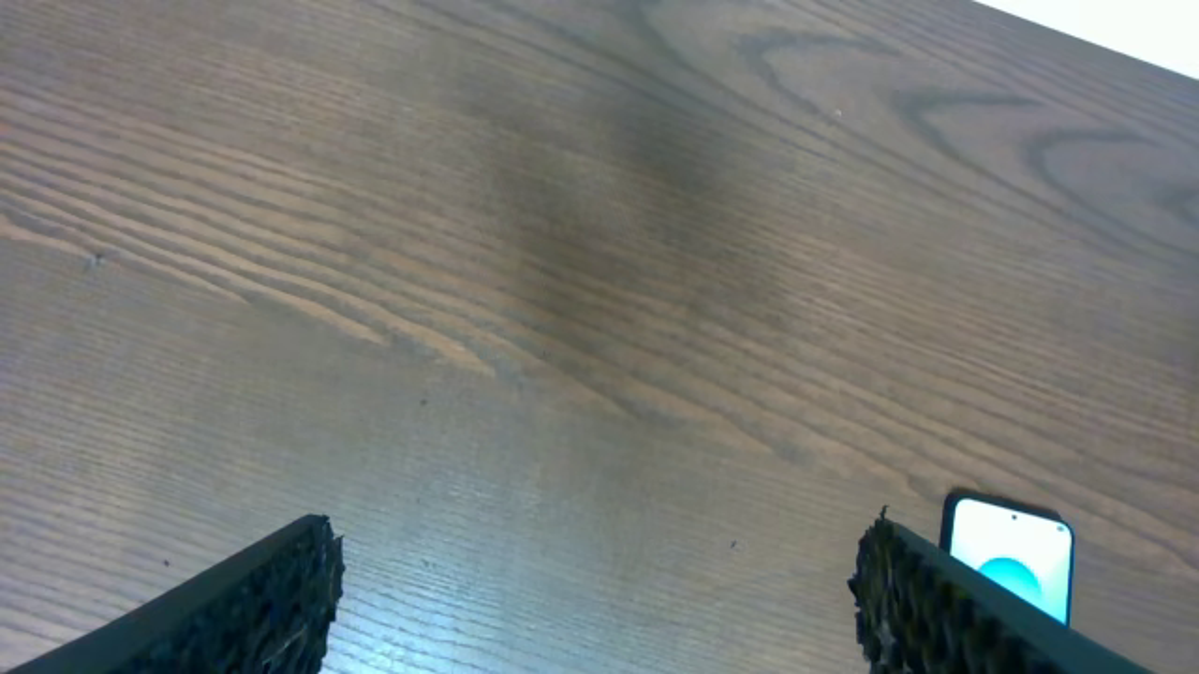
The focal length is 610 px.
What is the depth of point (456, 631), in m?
0.303
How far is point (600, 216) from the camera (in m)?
0.360
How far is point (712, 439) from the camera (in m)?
0.340
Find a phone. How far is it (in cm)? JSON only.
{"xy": [1005, 536], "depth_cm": 34.1}
